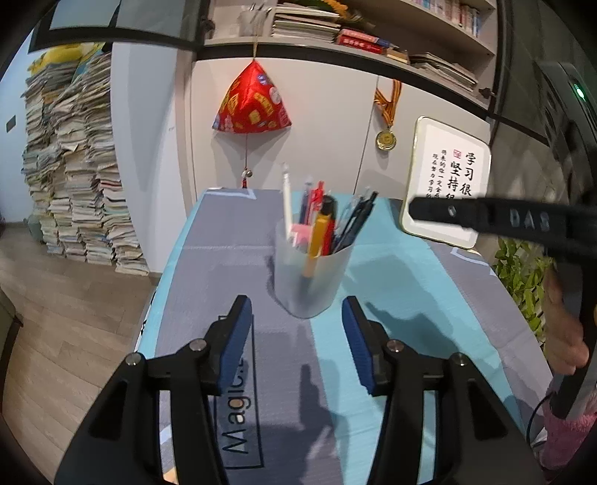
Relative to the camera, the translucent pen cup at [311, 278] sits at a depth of 20.6 centimeters.
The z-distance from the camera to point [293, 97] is 53.3 centimeters.
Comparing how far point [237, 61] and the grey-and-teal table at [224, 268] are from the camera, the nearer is the grey-and-teal table at [224, 268].
